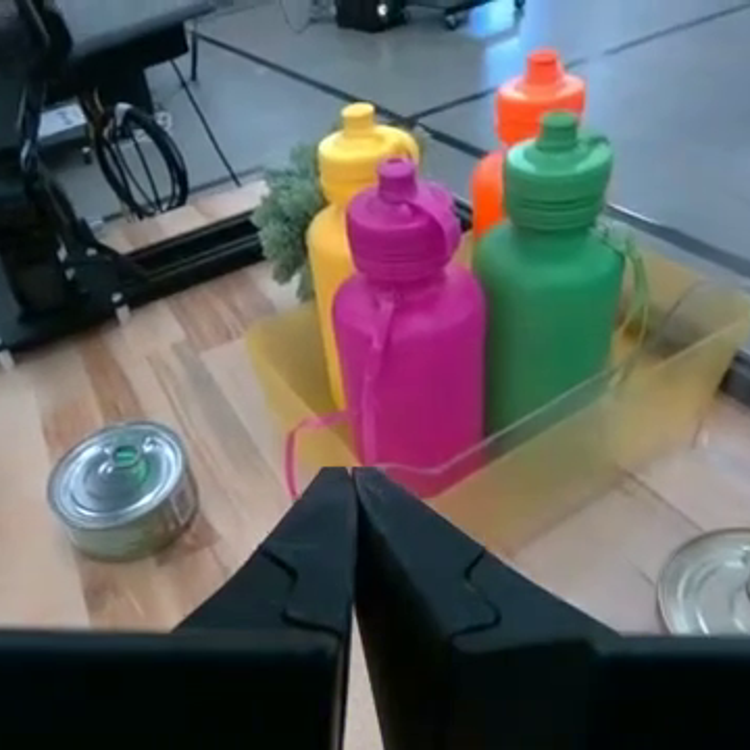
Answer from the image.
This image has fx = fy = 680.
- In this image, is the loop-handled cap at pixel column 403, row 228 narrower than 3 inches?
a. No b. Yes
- b.
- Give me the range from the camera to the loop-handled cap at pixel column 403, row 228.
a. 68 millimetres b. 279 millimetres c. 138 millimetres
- b.
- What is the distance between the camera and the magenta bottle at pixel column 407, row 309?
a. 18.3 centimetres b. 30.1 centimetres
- b.
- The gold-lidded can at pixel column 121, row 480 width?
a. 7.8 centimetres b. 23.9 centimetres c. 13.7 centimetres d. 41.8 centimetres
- a.
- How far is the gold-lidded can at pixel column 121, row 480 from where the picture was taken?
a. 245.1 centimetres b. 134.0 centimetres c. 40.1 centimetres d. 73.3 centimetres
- c.
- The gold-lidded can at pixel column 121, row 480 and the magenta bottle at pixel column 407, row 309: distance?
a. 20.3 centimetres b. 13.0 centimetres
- a.
